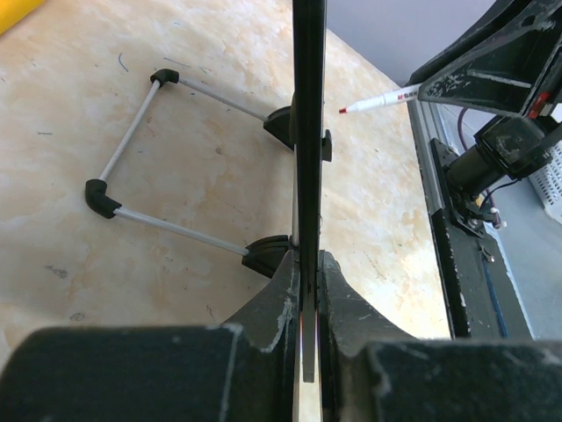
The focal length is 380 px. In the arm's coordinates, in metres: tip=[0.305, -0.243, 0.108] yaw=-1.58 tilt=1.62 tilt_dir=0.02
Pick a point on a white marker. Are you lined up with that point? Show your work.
White marker: at (402, 96)
Spot straight below the gripper: (214, 351)
Error right in the image ≈ 0.070 m
Error up in the image ≈ 0.162 m
Image right, in the arm's axes = (cos(yaw), sin(yaw)) = (cos(-1.58), sin(-1.58)) = (-0.009, -1.000)
Image up, in the arm's axes = (-sin(yaw), cos(yaw)) = (1.000, -0.009)
Move = error right * image right + error up * image up = 0.070 * (-0.009, -1.000) + 0.162 * (1.000, -0.009) = (0.161, -0.071) m
Target = tip + move = (0.305, -0.243) + (0.161, -0.071) = (0.466, -0.314) m
Distance to move = sqrt(0.161^2 + (-0.071)^2) = 0.176 m
Lined up (within 0.02 m)? 0.176 >= 0.02, so no
